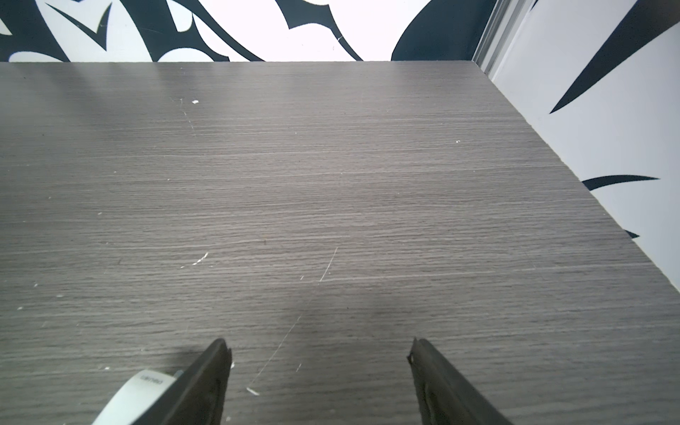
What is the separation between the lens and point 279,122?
10.91 inches

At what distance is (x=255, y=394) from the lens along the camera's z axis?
0.127m

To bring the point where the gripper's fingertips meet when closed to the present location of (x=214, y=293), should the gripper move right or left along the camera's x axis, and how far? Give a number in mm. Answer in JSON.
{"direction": "left", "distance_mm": 76}

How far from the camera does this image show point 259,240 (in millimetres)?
183

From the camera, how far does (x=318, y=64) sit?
1.205ft

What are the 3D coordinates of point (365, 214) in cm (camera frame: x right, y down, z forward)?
(3.2, 0.0, 19.9)

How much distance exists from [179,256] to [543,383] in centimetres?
24.1

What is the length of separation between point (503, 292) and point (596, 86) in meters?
0.310

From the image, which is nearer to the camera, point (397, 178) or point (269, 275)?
point (269, 275)

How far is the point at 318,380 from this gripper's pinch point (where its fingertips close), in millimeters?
51

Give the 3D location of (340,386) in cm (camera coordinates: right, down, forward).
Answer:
(0.7, 8.8, 13.0)

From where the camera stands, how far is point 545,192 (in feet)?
0.716

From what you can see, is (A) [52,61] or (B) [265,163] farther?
(A) [52,61]

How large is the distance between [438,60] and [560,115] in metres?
0.191

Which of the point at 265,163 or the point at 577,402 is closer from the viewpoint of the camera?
the point at 577,402

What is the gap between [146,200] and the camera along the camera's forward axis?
0.672 feet

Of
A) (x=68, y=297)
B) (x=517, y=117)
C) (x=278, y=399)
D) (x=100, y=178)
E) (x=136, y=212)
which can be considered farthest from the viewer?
(x=517, y=117)

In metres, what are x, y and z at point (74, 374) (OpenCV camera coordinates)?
(-0.141, 0.083, 0.132)

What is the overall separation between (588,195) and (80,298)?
1.355 ft

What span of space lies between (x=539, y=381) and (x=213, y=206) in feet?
0.804

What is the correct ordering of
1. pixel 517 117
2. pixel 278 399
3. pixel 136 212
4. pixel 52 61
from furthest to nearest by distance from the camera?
pixel 52 61, pixel 517 117, pixel 136 212, pixel 278 399

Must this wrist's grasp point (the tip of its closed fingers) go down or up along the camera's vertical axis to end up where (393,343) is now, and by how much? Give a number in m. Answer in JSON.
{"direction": "down", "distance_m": 0.021}

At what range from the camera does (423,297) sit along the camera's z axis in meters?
0.159

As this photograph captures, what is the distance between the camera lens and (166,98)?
0.303 m

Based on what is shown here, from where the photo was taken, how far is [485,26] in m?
0.362

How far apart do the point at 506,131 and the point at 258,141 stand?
282mm

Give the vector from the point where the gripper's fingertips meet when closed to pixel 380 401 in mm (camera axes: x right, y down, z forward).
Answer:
(28, 42, 31)
